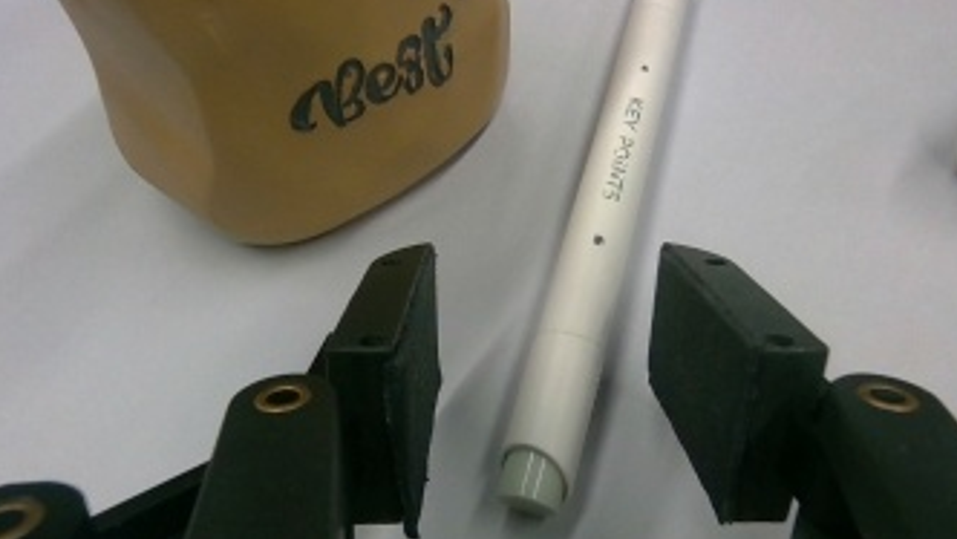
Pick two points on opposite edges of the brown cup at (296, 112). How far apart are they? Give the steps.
Actual span: about 7.5 cm
Edges: (108, 112), (494, 112)
Apparent span = 494 - 108 = 386 px
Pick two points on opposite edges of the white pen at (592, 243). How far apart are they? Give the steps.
Actual span: about 1.3 cm
Edges: (566, 237), (630, 253)
Apparent span = sqrt((630 - 566)^2 + (253 - 237)^2) = 66 px
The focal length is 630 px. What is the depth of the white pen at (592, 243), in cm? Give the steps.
Distance from the camera = focal length * actual span / apparent span = 630 * 1.3 / 66 = 12.4 cm
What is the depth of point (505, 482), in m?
0.097
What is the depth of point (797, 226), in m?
0.126
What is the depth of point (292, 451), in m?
0.063
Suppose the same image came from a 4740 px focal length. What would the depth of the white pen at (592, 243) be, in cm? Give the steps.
Distance from the camera = focal length * actual span / apparent span = 4740 * 1.3 / 66 = 93.4 cm
